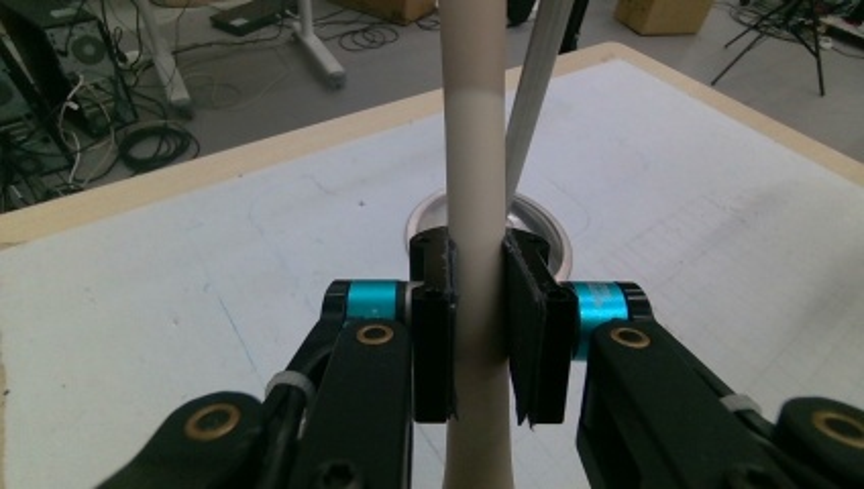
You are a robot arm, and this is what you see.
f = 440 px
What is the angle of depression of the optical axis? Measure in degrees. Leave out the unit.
47

